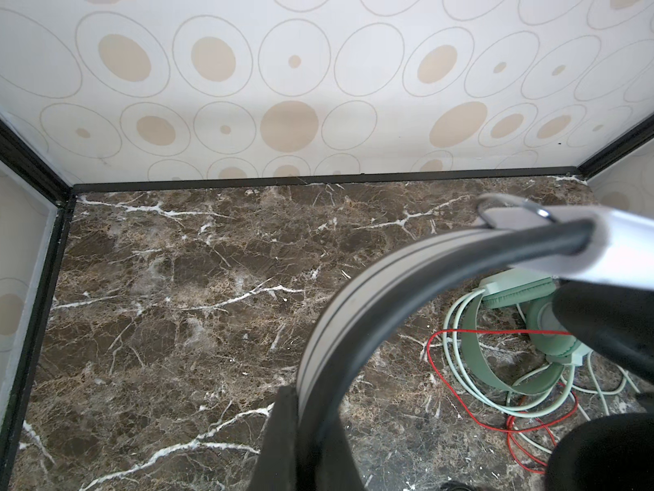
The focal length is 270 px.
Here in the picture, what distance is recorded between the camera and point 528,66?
476 mm

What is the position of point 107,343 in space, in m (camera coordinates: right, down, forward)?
(-0.325, 0.136, 0.379)

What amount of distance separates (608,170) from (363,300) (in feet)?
3.130

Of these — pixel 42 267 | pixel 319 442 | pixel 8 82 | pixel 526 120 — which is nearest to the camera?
pixel 319 442

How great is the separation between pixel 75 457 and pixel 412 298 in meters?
0.491

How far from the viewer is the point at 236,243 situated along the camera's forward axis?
1.574 ft

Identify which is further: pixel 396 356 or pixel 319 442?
pixel 396 356

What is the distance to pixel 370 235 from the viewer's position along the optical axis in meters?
0.539

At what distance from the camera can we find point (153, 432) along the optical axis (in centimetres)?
35.1

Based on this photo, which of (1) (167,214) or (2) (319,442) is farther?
(1) (167,214)

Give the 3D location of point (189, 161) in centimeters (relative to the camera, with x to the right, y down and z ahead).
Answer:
(-26.2, -14.8, 49.8)

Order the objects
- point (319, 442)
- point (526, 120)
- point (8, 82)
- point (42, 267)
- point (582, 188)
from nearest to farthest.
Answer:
point (319, 442), point (8, 82), point (42, 267), point (526, 120), point (582, 188)

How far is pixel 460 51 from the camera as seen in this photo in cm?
42.9

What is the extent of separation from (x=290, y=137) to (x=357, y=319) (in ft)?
1.592

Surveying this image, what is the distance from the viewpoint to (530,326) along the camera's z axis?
51.1 cm

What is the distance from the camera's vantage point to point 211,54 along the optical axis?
0.353m

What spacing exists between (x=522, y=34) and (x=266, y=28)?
0.371 meters

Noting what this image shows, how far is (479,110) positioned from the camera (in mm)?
540

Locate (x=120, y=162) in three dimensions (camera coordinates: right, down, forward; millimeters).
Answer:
(-376, -140, 466)

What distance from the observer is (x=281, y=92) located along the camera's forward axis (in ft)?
1.388

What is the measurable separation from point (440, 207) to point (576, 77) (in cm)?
28.7

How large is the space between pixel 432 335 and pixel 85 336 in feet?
1.786

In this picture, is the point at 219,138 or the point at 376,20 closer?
the point at 376,20
